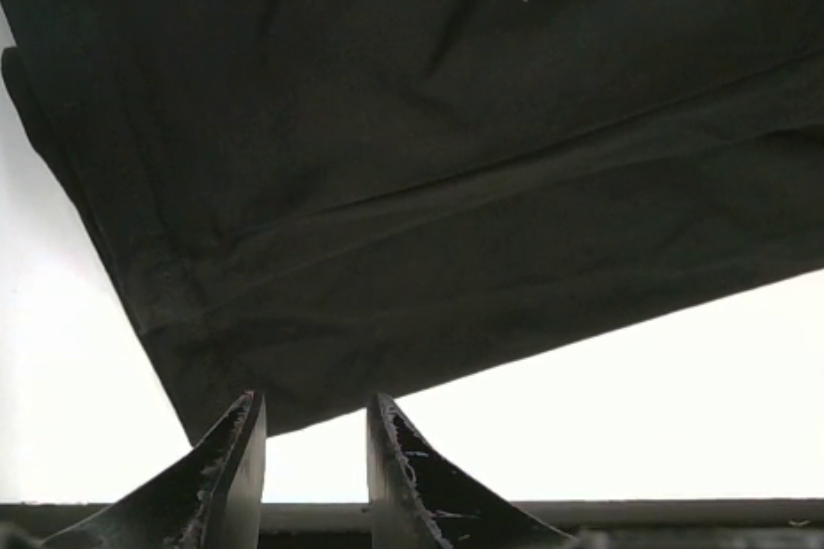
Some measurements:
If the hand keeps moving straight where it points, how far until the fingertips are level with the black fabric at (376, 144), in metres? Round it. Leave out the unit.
0.10
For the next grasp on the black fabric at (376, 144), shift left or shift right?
right
